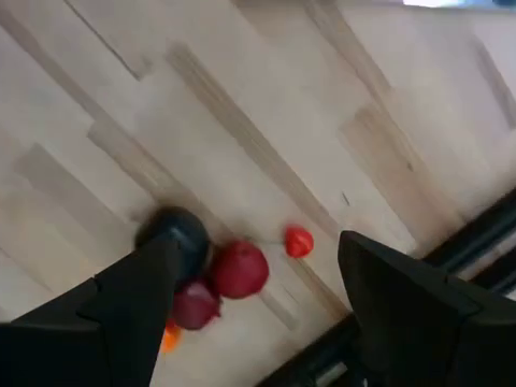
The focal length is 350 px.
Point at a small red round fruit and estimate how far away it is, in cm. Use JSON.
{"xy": [297, 235], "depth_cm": 29.2}
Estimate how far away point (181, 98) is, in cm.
26.1
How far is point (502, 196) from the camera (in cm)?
30.7
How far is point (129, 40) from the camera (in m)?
0.247
